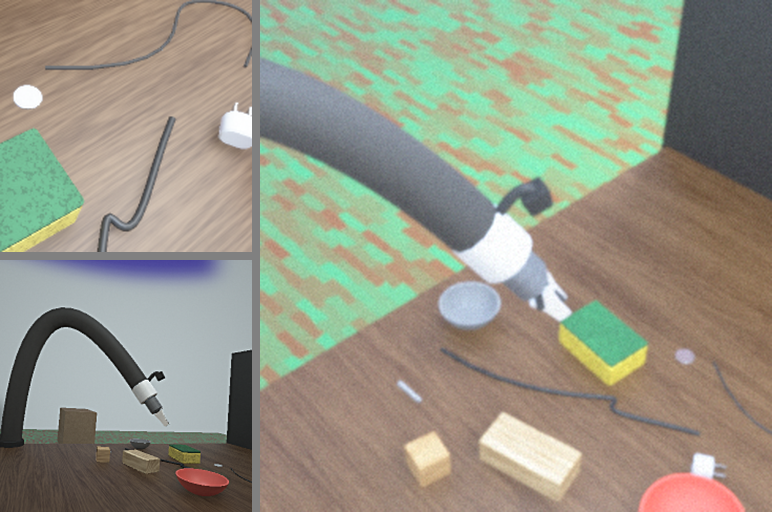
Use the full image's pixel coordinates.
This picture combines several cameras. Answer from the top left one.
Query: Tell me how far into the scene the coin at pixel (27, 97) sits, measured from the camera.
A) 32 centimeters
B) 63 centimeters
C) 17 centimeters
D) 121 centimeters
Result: A
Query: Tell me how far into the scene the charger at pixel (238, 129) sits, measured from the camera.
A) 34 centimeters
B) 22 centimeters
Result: A
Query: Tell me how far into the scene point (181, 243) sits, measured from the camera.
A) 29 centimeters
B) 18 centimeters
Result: A
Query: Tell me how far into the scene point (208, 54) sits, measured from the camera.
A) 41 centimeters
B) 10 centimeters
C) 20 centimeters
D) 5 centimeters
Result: A
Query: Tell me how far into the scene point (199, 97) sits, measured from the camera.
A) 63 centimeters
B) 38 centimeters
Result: B
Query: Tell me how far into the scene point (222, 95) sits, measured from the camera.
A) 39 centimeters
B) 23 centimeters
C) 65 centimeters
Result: A
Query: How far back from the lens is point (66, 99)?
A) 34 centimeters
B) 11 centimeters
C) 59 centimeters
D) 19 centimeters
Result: A
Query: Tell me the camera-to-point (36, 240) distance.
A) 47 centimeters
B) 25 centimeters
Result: B
